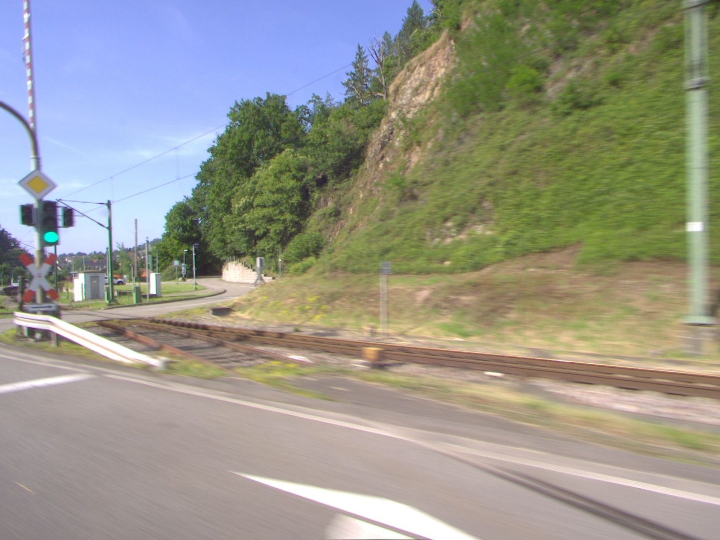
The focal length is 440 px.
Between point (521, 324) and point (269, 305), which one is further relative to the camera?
point (269, 305)

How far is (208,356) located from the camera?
35.2 feet

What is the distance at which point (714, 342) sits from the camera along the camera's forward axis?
8.89m

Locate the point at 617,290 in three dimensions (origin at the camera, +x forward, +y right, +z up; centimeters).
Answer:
(1201, 716, -53)

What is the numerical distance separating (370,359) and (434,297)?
315 inches

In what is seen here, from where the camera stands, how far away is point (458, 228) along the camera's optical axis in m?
20.6

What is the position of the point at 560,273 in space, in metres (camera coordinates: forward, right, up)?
(14.20, 6.56, -0.10)

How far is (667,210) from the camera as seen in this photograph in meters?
13.5

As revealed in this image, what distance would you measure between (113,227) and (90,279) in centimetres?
1084

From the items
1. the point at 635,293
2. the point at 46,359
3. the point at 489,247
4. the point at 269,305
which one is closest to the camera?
the point at 46,359

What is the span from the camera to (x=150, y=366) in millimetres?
7814

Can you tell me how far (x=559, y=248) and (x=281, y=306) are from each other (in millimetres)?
12706

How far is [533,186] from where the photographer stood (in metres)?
19.1

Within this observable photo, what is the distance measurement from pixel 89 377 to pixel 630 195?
1610 centimetres

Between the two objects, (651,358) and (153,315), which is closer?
(651,358)

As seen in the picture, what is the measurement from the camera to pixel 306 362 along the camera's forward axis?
887 centimetres

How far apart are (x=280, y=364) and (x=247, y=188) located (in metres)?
62.6

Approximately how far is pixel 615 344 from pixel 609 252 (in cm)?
438

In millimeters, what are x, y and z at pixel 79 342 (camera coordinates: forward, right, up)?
(9331, -5768, -1432)

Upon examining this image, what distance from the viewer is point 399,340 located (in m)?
13.5

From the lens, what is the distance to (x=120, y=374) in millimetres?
7678

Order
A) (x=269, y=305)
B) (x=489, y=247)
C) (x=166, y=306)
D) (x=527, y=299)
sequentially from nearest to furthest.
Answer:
(x=527, y=299)
(x=489, y=247)
(x=269, y=305)
(x=166, y=306)

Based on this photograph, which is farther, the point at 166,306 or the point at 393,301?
the point at 166,306
